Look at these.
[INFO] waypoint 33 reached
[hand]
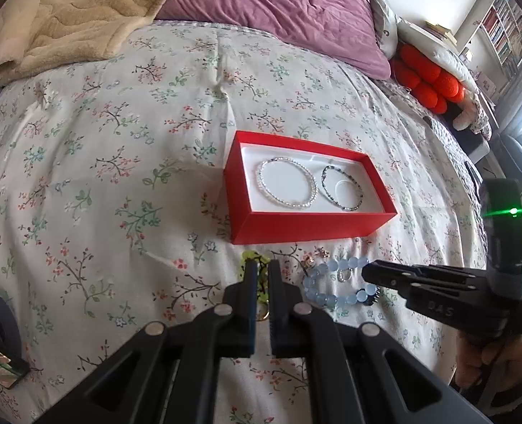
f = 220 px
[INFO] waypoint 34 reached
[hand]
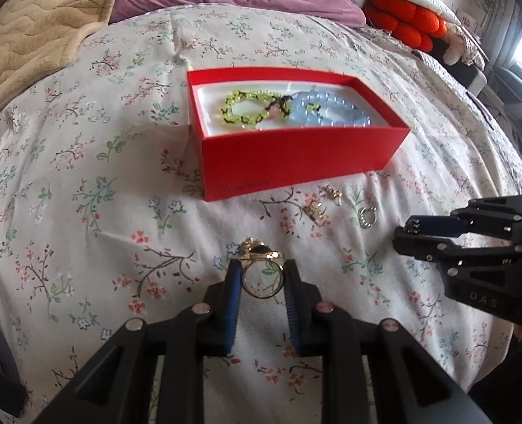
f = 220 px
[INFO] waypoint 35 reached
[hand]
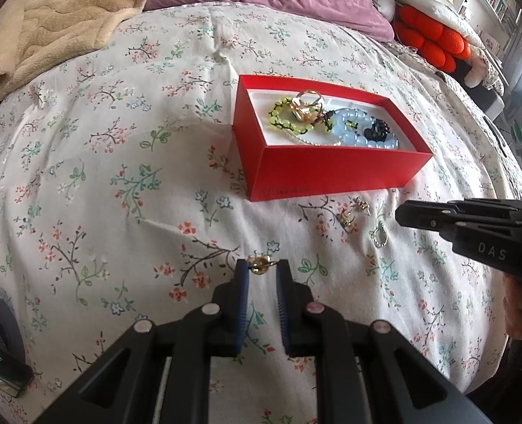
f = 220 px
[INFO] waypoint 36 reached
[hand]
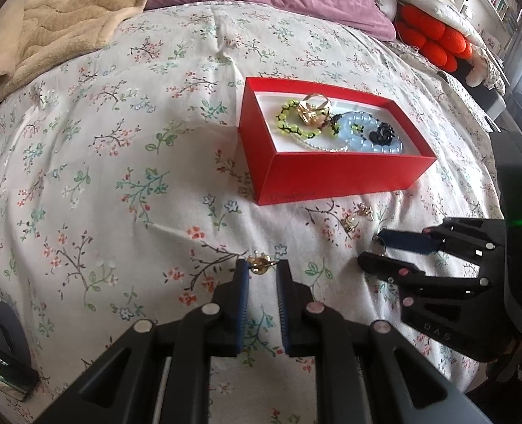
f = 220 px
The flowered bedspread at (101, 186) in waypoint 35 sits 15 cm from the camera.
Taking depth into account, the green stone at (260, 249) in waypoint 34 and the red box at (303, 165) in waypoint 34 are 7 cm apart.
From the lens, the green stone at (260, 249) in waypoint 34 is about 13 cm away.
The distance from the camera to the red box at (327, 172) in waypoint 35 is 16 cm.
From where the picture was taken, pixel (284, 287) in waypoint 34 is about 11 cm away.
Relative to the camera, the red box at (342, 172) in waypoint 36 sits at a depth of 15 cm.
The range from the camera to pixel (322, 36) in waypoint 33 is 50 cm.
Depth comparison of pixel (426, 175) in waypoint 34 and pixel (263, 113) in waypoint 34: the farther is pixel (426, 175) in waypoint 34.
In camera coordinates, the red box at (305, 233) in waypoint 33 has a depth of 21 cm.
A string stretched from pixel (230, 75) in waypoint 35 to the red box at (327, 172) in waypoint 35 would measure 18 cm.
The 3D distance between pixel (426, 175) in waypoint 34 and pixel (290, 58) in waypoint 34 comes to 26 cm.
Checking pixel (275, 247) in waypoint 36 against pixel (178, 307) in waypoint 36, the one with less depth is pixel (178, 307) in waypoint 36.
